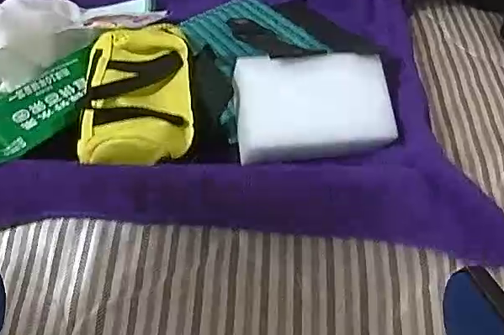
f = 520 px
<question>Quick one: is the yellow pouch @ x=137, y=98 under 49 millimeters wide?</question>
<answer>no</answer>
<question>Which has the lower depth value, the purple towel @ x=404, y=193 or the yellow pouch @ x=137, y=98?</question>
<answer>the purple towel</answer>
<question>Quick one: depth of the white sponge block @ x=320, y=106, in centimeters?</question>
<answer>roughly 26.0 centimeters</answer>
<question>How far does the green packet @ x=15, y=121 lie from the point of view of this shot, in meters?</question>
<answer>roughly 0.289 meters</answer>
